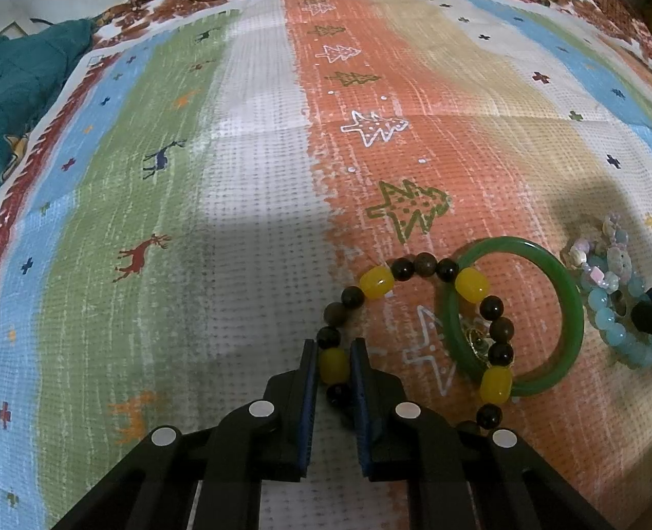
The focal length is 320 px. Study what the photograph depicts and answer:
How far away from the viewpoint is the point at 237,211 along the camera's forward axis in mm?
157

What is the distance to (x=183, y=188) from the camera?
170mm

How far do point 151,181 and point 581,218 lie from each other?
26.9 cm

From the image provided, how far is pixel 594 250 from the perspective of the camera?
0.403 feet

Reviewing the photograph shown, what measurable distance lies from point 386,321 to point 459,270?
3.9 centimetres

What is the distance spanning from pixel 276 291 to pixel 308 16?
0.365 m

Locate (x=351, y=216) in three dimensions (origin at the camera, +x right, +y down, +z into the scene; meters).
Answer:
(0.012, -0.023, 0.150)

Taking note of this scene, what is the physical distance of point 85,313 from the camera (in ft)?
0.444

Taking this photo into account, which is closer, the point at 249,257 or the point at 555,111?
the point at 249,257

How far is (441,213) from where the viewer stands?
5.81 inches

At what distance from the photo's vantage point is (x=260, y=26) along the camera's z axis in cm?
30.2

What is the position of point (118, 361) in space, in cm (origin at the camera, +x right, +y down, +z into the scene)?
(-9.9, 4.5, 12.1)

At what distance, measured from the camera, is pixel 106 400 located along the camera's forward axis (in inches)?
4.41

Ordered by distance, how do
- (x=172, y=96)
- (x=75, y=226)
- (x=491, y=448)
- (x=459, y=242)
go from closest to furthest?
(x=491, y=448), (x=459, y=242), (x=75, y=226), (x=172, y=96)

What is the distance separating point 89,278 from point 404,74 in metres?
0.269

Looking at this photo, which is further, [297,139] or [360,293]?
[297,139]

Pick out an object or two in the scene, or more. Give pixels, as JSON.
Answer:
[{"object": "green bangle", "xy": [518, 315]}]

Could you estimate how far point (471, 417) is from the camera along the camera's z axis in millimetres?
102
